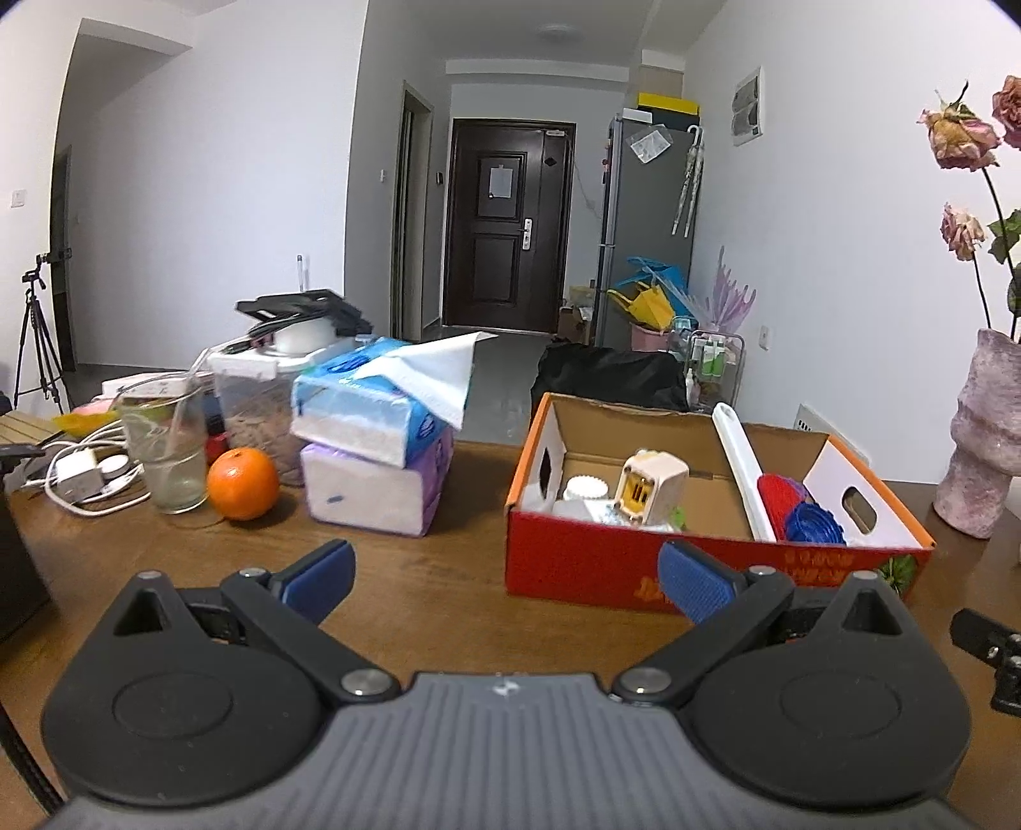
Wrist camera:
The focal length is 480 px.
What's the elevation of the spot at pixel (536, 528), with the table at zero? The spot at pixel (536, 528) is 2.4 inches above the table.
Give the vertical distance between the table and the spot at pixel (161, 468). Measured up from the table, the spot at pixel (161, 468) is at 1.8 inches.
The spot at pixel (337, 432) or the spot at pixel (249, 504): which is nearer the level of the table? The one that's lower is the spot at pixel (249, 504).
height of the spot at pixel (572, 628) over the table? The spot at pixel (572, 628) is 0.0 inches above the table.
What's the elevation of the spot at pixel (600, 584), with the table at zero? The spot at pixel (600, 584) is 0.9 inches above the table.
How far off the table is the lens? The lens's height over the table is 8.7 inches.
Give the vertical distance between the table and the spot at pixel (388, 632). Measured up from the table, the spot at pixel (388, 632) is at 0.0 inches.
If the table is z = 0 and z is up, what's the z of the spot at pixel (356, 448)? Measured up from the table, the spot at pixel (356, 448) is at 2.9 inches.
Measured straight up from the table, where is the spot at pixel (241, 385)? Measured up from the table, the spot at pixel (241, 385) is at 3.9 inches.
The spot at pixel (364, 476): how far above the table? Relative to the table, the height of the spot at pixel (364, 476) is 2.0 inches.
